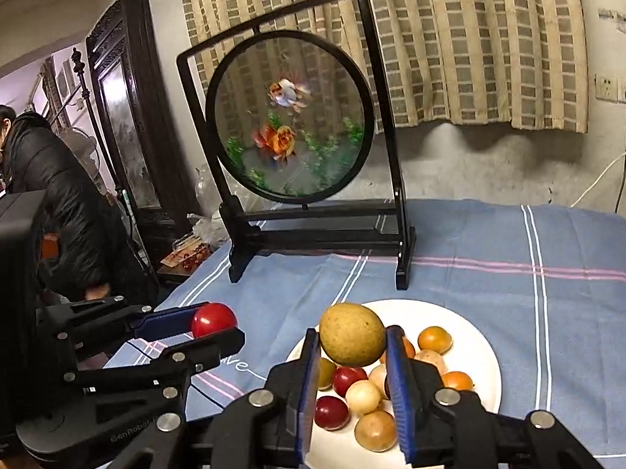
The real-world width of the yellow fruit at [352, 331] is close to 25 mm.
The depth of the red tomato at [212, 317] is 175 mm.
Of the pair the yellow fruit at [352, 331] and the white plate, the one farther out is the white plate.
